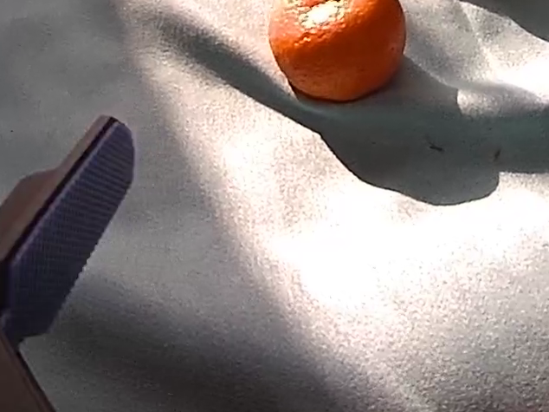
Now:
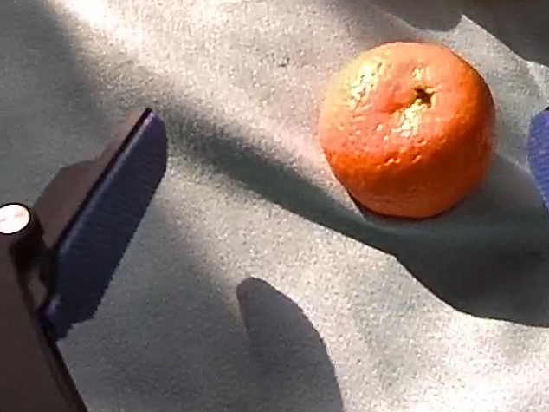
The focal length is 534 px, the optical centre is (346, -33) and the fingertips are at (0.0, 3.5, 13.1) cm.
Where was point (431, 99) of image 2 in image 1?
out of view
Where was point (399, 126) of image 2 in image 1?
[314, 15]
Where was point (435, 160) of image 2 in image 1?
[338, 41]
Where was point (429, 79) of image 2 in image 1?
out of view
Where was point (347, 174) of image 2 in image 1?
[279, 56]
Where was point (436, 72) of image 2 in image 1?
out of view
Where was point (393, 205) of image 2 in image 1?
[311, 80]
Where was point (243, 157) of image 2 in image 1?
[216, 52]
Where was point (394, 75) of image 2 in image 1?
out of view
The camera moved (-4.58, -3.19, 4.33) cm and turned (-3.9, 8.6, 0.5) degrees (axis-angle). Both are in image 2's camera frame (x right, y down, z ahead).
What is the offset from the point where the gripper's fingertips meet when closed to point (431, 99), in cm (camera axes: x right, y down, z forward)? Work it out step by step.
Same point in image 1: out of view, so can't triangulate
Depth by eye ≈ 11.9 cm
Right of the camera = (x - centre x) × depth / focal length = (431 - 346) × 11.9 / 534 = 1.9 cm
Down from the camera = (y - centre y) × depth / focal length = (99 - (-33)) × 11.9 / 534 = 2.9 cm
Offset = (right, down, depth) - fingertips = (1.9, 2.9, 11.9) - (0.0, 3.5, 13.1) = (1.9, -0.6, -1.2) cm
If I closed now, would that point be between the fingertips? yes
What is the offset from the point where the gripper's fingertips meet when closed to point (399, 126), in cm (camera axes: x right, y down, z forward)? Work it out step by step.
Same point in image 1: (314, 15)
Lens distortion: small
With the camera's turn undone = (314, 15) rotated by (3.9, -8.6, -0.5) degrees = (233, -20)
Parallax in x = 233 - 399 = -166 px
Pixels from centre = 233 - 346 = -113 px
Depth = (focal length × move right - pixels from centre × move ahead) / parallax = (534 × (-4.58) - (-113) × 4.33) / (-166) = (-2445.72 - (-489.29)) / (-166) = -1956.43 / (-166) = 11.8 cm
Right of the camera = (x - centre x) × depth / focal length = (399 - 346) × 11.8 / 534 = 1.2 cm
Down from the camera = (y - centre y) × depth / focal length = (126 - (-33)) × 11.8 / 534 = 3.5 cm
Offset = (right, down, depth) - fingertips = (1.2, 3.5, 11.8) - (0.0, 3.5, 13.1) = (1.2, 0.0, -1.3) cm
If I closed now, would that point be between the fingertips? yes
